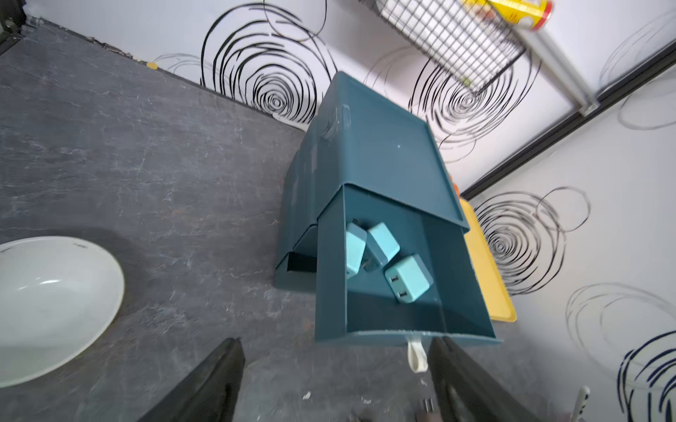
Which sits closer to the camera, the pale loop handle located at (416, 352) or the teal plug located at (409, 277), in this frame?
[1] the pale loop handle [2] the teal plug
[1]
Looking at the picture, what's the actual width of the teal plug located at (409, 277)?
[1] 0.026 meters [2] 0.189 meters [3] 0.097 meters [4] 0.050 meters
[4]
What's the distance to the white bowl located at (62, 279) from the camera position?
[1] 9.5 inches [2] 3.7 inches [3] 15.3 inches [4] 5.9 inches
[1]
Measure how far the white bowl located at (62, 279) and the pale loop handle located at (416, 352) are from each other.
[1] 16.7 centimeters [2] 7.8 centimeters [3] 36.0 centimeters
[3]
